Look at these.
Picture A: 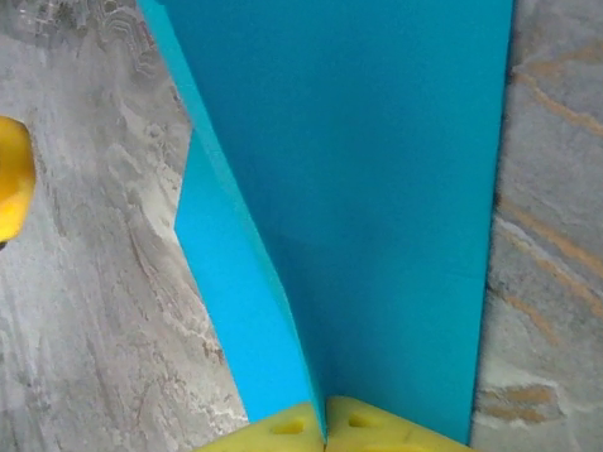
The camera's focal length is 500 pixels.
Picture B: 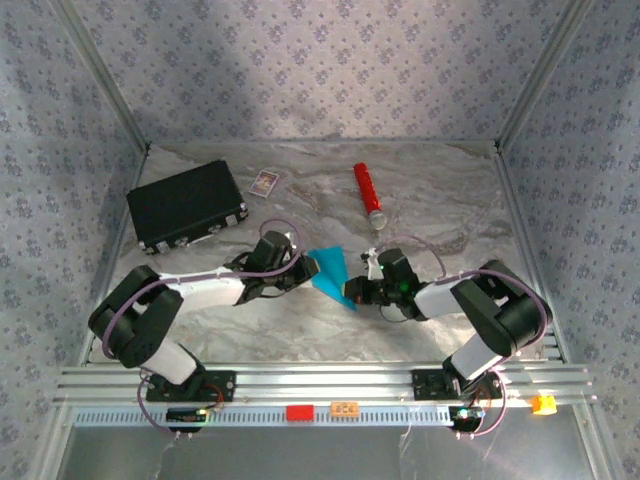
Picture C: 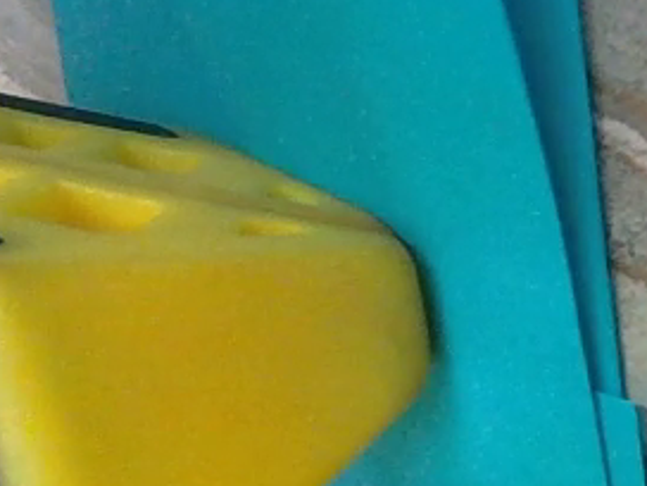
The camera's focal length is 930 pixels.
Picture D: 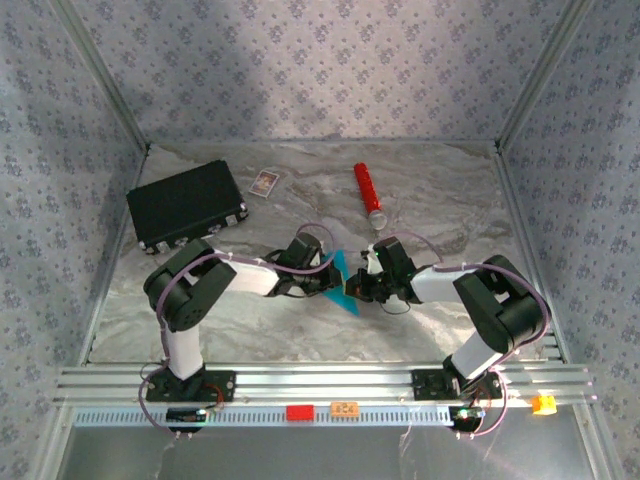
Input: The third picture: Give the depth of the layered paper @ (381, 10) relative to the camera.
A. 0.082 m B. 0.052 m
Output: A
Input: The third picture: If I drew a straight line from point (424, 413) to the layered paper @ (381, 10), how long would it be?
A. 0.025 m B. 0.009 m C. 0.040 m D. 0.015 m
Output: C
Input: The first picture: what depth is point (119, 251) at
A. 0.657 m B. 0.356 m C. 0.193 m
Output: C
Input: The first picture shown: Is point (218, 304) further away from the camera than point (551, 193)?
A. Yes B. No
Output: A
